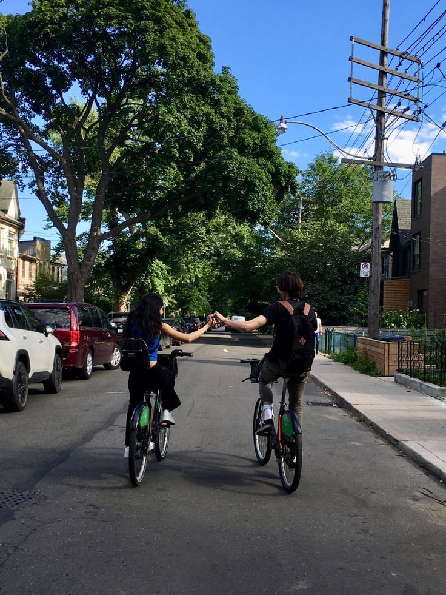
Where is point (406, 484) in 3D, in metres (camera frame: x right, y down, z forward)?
(1.81, 1.84, 6.37)

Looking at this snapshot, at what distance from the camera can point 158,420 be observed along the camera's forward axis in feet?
21.0

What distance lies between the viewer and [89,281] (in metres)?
41.6

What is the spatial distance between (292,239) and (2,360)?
31804mm

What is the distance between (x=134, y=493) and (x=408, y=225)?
35094 millimetres

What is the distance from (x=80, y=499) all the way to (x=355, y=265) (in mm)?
34713

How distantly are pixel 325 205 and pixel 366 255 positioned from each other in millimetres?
20969

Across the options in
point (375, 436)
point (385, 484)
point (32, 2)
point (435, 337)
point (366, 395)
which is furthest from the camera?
point (32, 2)

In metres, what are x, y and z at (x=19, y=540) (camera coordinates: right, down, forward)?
(-1.42, 1.69, 4.50)

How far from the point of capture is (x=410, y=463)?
7312 millimetres

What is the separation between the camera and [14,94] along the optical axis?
92.8 feet

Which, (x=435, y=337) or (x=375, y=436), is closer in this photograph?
(x=375, y=436)

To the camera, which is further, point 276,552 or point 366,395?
point 366,395

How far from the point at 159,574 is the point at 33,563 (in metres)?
0.82

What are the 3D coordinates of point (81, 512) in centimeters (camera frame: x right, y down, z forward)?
(-113, 172, 516)

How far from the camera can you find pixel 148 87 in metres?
27.6

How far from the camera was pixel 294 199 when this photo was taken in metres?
58.7

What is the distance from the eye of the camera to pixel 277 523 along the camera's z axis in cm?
497

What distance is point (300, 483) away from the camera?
6.24m

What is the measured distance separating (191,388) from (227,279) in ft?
126

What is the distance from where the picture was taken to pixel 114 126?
30172mm

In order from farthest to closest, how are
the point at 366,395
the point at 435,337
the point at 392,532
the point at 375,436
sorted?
the point at 435,337 → the point at 366,395 → the point at 375,436 → the point at 392,532

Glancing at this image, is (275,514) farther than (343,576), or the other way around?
(275,514)
